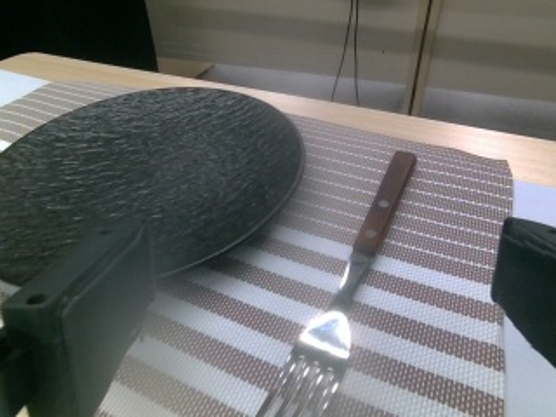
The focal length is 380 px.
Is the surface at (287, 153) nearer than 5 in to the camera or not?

no

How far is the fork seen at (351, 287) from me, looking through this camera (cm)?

roughly 18.8 cm

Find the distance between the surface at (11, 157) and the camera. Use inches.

roughly 10.2 in

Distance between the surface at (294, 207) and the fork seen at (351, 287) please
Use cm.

roughly 6.9 cm

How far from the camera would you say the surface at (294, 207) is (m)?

roughly 0.237 m

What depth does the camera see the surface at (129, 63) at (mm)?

roughly 1166 mm

